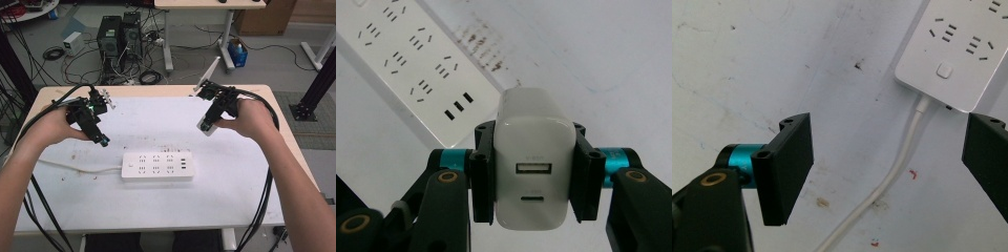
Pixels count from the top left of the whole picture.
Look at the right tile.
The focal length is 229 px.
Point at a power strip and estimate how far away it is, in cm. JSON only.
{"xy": [966, 47], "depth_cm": 21.2}
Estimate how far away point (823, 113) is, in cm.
25.9
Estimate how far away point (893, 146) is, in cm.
25.4
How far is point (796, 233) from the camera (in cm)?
27.3
